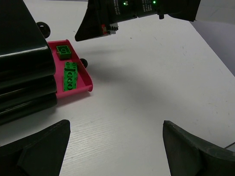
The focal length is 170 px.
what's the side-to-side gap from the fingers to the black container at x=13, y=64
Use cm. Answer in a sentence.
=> I'd say 15.7 cm to the left.
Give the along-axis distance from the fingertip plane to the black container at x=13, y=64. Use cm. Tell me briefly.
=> Something like 12.1 cm.
